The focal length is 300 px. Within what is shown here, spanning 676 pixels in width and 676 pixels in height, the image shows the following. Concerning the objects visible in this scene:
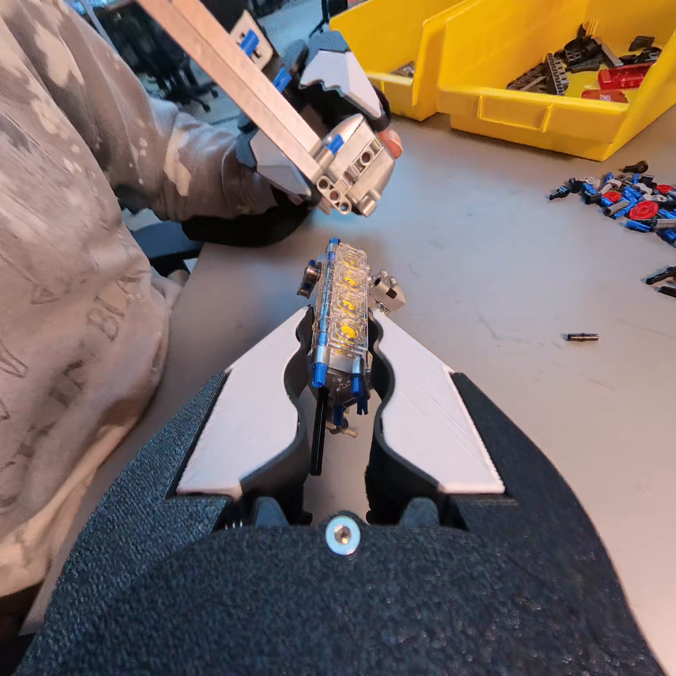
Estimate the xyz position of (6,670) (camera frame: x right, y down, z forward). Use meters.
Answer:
(-0.176, 0.177, 0.158)

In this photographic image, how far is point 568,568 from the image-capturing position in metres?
0.050

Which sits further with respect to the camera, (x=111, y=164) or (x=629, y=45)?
(x=629, y=45)

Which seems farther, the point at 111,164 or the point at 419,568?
the point at 111,164

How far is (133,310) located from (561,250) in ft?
1.221

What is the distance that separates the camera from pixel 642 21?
38.5cm

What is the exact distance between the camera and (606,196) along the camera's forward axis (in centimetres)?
25.9

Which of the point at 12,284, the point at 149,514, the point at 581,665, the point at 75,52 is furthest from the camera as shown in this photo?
the point at 75,52

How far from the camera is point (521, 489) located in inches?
2.43

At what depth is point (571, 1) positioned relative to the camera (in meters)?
0.399

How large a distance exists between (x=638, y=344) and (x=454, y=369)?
0.113m

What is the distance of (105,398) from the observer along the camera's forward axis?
24.4cm

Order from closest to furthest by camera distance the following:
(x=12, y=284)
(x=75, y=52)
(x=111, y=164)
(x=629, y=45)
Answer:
(x=12, y=284) < (x=75, y=52) < (x=111, y=164) < (x=629, y=45)

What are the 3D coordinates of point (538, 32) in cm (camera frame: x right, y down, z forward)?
(26.2, -39.7, 39.5)

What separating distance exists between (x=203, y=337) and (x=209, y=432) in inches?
9.43

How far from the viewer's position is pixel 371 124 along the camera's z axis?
0.151m

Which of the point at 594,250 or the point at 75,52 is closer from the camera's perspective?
the point at 594,250

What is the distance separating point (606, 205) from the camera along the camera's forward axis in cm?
25.5

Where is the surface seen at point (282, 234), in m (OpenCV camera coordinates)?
(-0.063, -0.118, 0.348)

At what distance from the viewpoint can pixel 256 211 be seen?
1.140ft

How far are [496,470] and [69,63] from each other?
1.360 feet

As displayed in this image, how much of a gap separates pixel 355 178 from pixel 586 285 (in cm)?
19.2

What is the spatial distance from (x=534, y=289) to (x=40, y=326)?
358 millimetres
